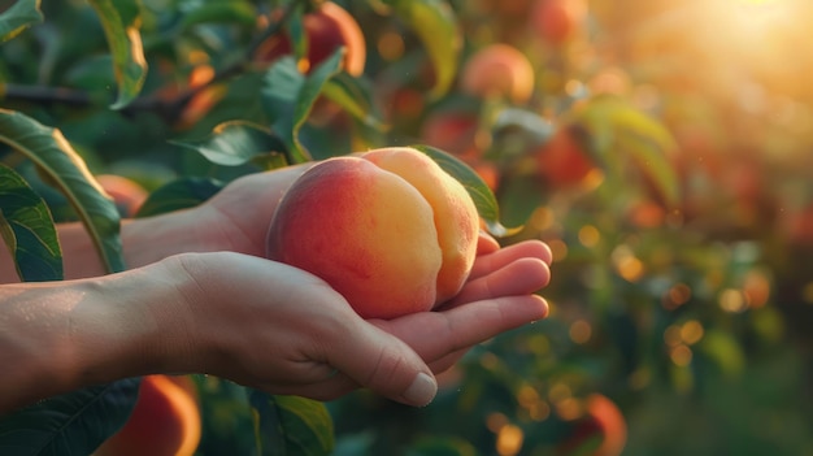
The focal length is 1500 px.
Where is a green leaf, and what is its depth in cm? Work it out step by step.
Pixel: (239, 144)
Endpoints: (173, 142), (287, 148)
Apparent size = √((287 − 173)² + (148 − 142)²) = 114 px
True size ≈ 5.6 cm
Depth = focal length × true size ÷ apparent size = 1500 × 5.6 ÷ 114 = 73.7 cm
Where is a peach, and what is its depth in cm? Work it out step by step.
Pixel: (379, 230)
Endpoints: (275, 212), (475, 248)
Apparent size = √((475 − 275)² + (248 − 212)²) = 203 px
True size ≈ 8.7 cm
Depth = focal length × true size ÷ apparent size = 1500 × 8.7 ÷ 203 = 64.3 cm
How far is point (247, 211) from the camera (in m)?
0.740
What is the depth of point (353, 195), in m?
0.640
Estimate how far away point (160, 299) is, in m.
0.590
